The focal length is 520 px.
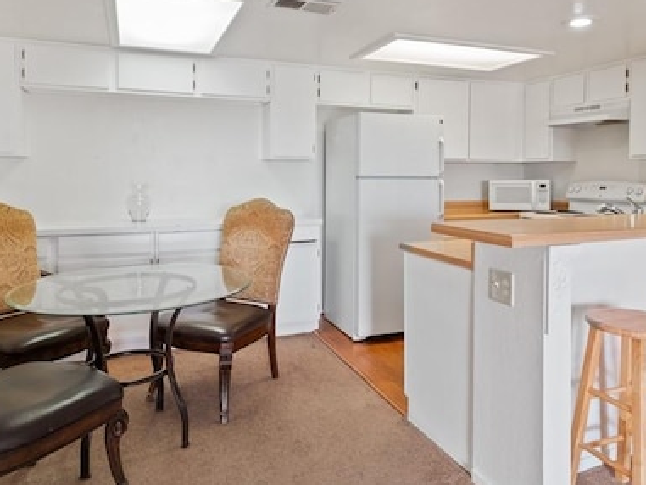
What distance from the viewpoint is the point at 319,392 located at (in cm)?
298

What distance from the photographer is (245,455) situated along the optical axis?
235cm

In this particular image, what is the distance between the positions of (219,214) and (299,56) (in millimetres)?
1367

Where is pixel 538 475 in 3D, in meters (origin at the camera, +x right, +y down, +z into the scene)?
(0.71, 0.76, 1.77)

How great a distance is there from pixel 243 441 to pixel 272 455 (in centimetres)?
19

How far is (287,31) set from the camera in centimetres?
301

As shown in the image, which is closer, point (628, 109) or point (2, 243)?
point (2, 243)

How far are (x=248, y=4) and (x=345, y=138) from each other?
1.55 metres

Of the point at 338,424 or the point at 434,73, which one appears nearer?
the point at 338,424

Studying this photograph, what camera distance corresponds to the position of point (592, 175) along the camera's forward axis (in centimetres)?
445

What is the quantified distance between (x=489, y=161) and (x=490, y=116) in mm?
420

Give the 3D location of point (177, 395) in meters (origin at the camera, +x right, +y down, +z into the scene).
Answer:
(-0.66, 0.69, 2.45)

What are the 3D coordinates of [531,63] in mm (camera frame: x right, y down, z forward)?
(1580, -1359, 3812)

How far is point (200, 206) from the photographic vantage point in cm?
408

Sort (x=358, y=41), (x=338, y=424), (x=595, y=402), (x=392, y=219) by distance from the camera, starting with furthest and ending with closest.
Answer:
1. (x=392, y=219)
2. (x=358, y=41)
3. (x=338, y=424)
4. (x=595, y=402)

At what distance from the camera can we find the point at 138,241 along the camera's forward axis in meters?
3.54

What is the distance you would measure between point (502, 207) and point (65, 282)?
3645 mm

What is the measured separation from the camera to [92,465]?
7.49 ft

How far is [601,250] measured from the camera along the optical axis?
2089 mm

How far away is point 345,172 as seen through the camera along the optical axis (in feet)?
12.9

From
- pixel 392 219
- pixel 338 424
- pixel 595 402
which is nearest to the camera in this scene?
pixel 595 402

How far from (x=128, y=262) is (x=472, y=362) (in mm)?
2406

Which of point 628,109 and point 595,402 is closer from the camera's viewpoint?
point 595,402
